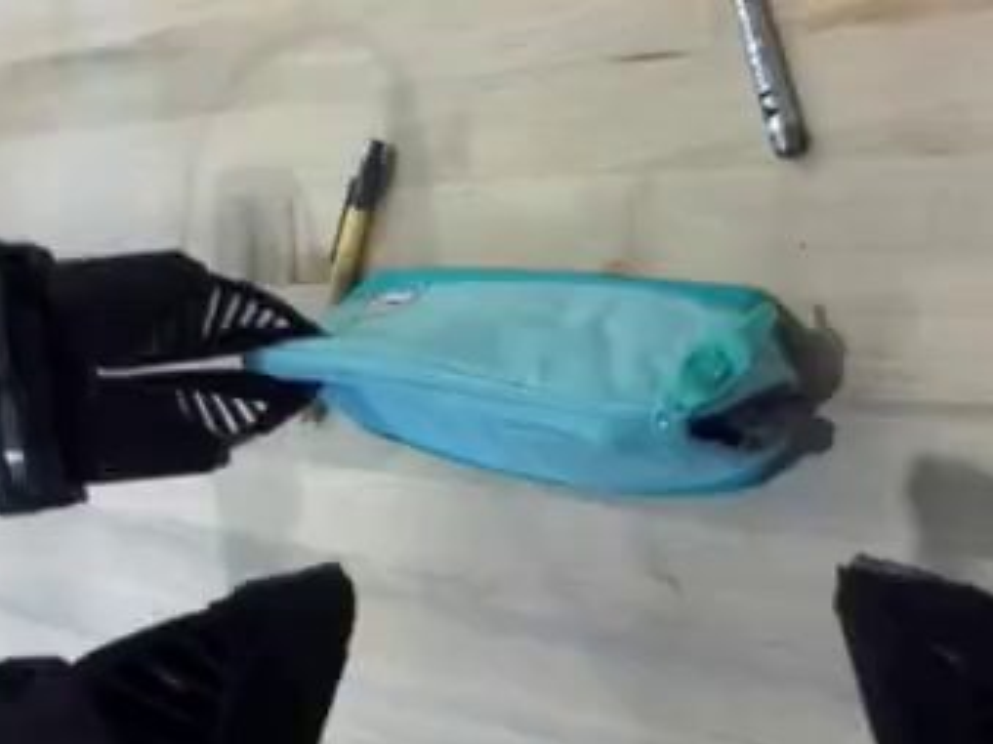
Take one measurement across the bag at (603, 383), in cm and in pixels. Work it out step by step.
Real span ≈ 21.1 cm
Edges: (256, 354), (796, 400)
Span in the image = √((796 − 256)² + (400 − 354)²) = 542 px
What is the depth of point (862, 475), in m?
0.40
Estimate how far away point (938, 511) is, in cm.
38.2
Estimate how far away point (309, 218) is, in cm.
54.8
